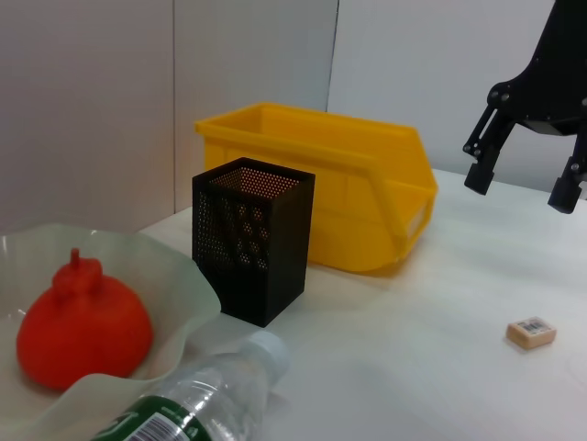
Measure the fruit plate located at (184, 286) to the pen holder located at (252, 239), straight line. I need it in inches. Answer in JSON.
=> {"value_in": 2.3}
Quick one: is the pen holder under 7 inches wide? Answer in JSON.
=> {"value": true}
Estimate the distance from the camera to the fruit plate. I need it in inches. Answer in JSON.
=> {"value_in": 15.7}
